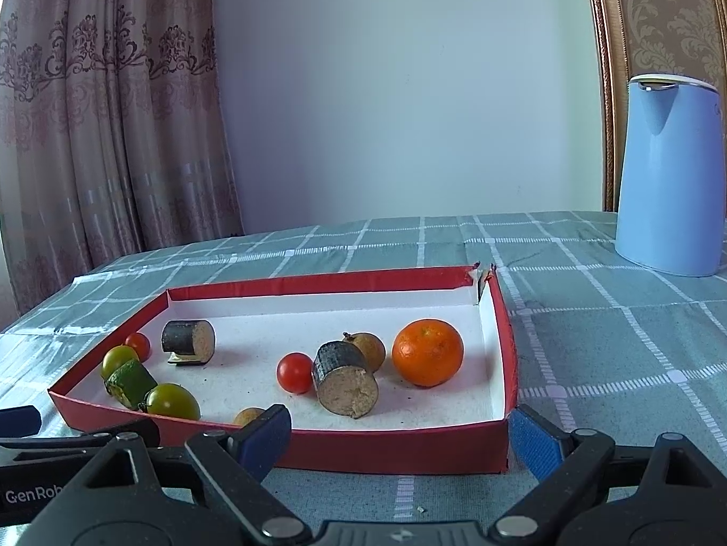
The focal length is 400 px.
After the wrist spins the camera half a turn around its viewing axis, where would the red cherry tomato seen at column 296, row 367 be relative to the orange seen at column 426, row 355: left or right?
(a) left (b) right
=> b
If y coordinates were measured upward from the bottom edge of the photo, which of the red cherry tomato seen at column 296, row 367 or the kettle seen at column 672, row 201 would have the smaller y?
(a) the red cherry tomato (b) the kettle
=> a
If every pixel's x is replaced by the image width minus x, which side of the red cherry tomato seen at column 296, row 367 does the orange seen at column 426, row 355 land on, right or left?
(a) left (b) right
=> a
Suppose a depth-based mist overlay is applied to the picture. Which of the kettle seen at column 672, row 201 or the orange seen at column 426, row 355 would be hidden less by the mist?
(a) the kettle (b) the orange
=> b
